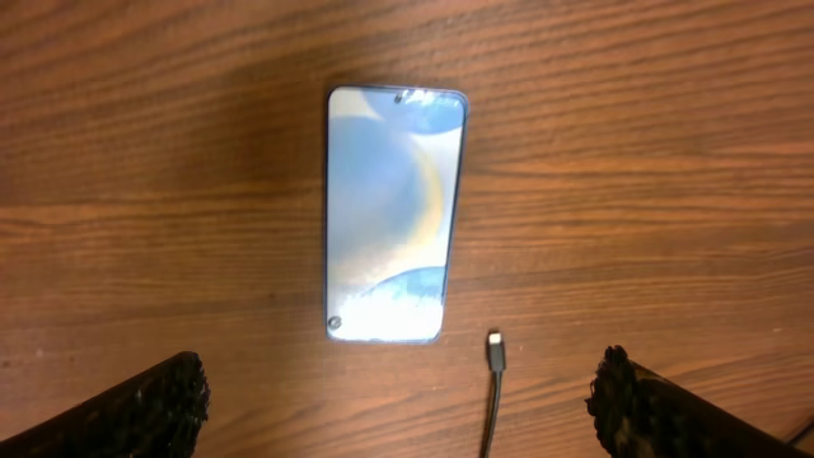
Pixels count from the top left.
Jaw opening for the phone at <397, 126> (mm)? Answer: approx. 72 mm
